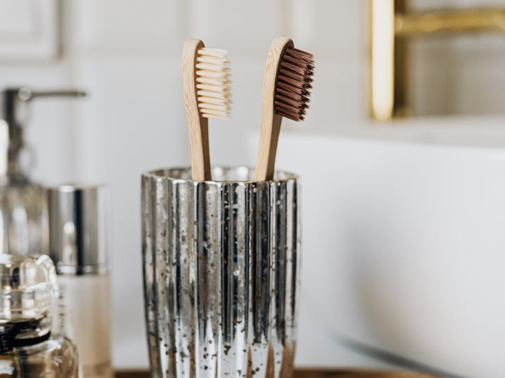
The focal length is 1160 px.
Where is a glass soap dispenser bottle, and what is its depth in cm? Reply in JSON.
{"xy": [3, 189], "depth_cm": 63.8}
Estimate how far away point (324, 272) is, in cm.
60.5
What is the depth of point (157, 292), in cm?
51.7
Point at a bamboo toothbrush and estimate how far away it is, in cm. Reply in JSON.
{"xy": [282, 97], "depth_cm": 49.5}
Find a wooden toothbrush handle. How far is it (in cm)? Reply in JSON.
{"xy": [269, 114], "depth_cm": 49.7}
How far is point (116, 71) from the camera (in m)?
0.735
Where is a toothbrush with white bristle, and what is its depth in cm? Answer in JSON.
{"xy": [204, 98], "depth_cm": 49.7}
